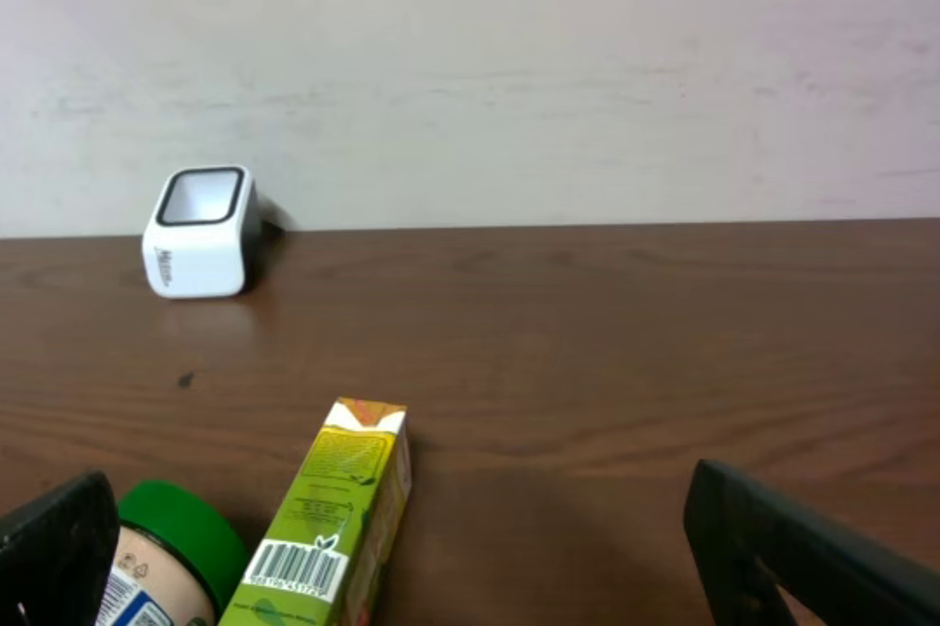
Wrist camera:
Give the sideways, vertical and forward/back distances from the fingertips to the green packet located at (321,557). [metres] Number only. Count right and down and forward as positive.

-0.026, 0.098, 0.079

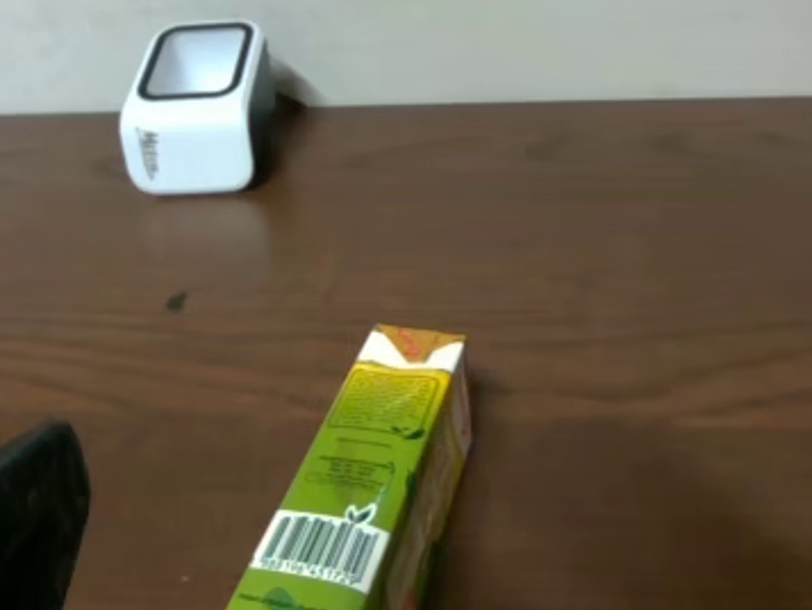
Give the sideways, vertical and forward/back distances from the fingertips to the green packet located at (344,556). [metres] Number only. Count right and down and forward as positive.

-0.028, 0.099, 0.072

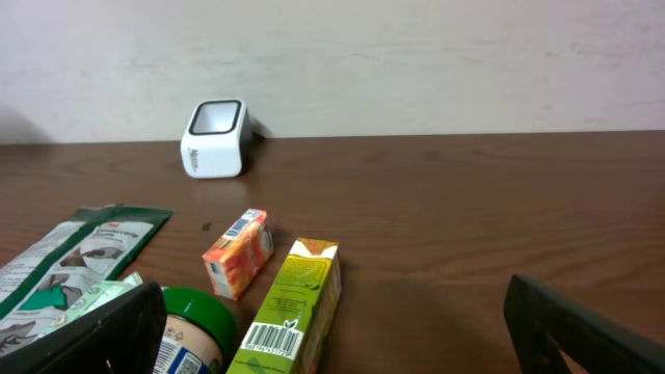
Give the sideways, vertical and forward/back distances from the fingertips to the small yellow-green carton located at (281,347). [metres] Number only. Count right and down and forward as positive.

-0.029, 0.101, 0.071

